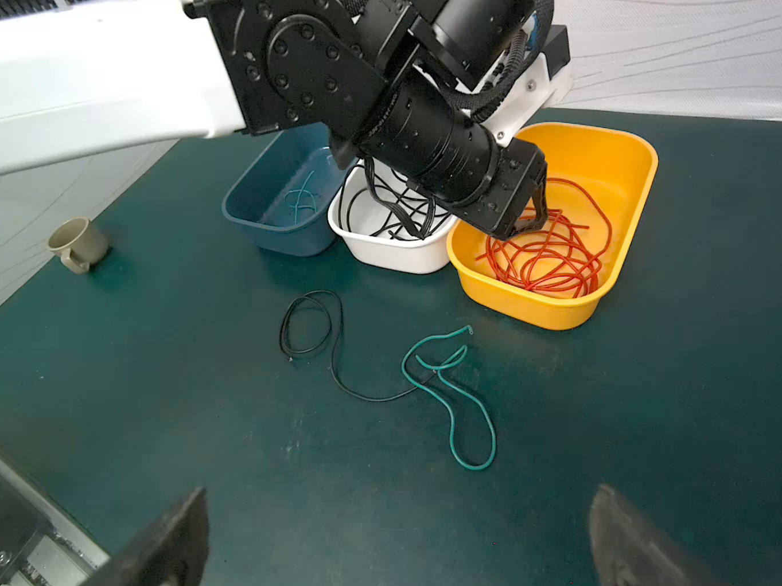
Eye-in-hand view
the white tub seen at (x=389, y=263) depth along approach from the gripper tips: 360mm
